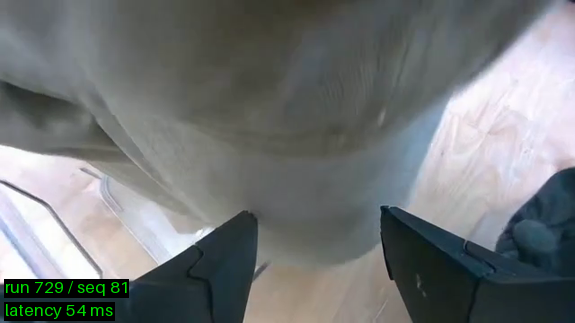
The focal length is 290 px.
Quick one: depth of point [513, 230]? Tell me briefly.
The depth is 134 mm.

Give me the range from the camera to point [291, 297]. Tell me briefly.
Its depth is about 213 mm.

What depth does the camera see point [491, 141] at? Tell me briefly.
I'd say 273 mm.

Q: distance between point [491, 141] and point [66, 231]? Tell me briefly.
Around 374 mm.

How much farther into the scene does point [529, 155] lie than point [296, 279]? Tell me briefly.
52 mm behind.

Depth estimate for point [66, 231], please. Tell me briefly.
221 mm, roughly.

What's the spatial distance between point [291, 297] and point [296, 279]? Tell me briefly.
Looks like 13 mm.

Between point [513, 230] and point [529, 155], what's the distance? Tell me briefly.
roughly 185 mm

